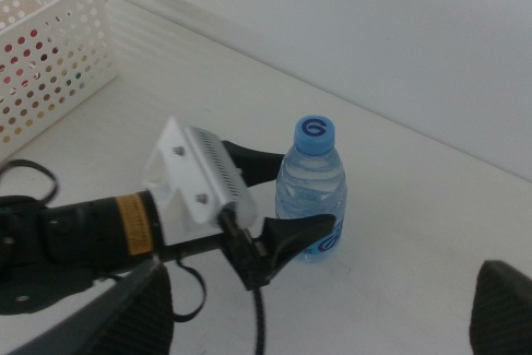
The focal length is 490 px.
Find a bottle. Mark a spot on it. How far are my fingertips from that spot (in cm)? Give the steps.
Where the fingertips would meet: pixel (319, 301), depth ≈ 11.9 cm
Bottle: pixel (311, 186), depth ≈ 39.9 cm
Ahead = object depth - fingertip depth = 39.9 - 11.9 = 28.0 cm
Right of the fingertips ≈ 1.1 cm
Down from the fingertips ≈ -1.8 cm
Distance = √(ahead² + right² + down²) = √(28.0² + 1.1² + (-1.8)²) = 28.1 cm
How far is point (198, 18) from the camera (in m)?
0.72
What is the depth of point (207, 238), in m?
0.35
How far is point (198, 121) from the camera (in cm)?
61.4
